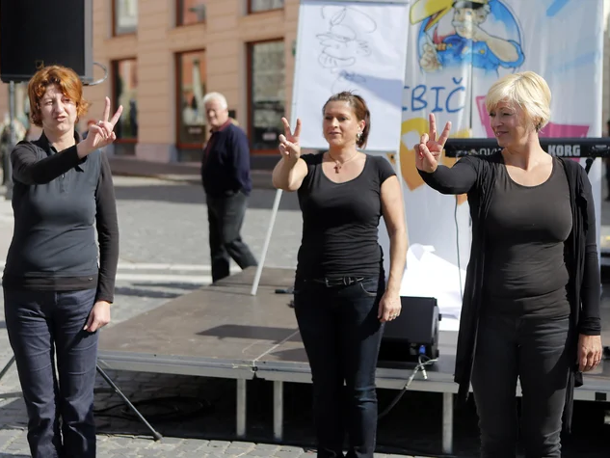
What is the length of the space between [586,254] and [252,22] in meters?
24.8

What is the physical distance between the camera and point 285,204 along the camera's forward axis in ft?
60.0

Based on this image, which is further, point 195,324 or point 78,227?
point 195,324

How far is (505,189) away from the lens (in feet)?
10.7

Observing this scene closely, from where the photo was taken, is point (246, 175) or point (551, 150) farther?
point (246, 175)

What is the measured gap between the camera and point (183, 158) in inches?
1204

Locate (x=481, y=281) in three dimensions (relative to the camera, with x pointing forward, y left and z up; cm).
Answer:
(330, -59, -17)

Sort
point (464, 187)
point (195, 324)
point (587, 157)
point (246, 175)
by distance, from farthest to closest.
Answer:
point (246, 175), point (195, 324), point (587, 157), point (464, 187)

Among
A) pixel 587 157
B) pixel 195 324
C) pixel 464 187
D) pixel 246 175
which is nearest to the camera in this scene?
pixel 464 187

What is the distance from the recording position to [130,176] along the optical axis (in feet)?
88.3

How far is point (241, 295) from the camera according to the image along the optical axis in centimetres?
725

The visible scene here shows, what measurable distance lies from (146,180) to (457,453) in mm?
21476

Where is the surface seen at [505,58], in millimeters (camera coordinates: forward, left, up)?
(6570, -1326, 1128)

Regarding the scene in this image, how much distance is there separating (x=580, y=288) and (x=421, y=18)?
149 inches

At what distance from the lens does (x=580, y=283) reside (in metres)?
3.29

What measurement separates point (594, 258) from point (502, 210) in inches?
14.6

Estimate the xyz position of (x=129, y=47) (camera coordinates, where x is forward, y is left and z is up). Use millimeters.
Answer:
(31987, 5648, 5835)

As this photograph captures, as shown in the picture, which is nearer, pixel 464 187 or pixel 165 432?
pixel 464 187

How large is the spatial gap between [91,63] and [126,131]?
2741cm

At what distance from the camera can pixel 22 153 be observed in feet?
11.9

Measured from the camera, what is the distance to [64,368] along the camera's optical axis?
378 cm

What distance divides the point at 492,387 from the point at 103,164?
1671mm

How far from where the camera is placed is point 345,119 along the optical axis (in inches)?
159
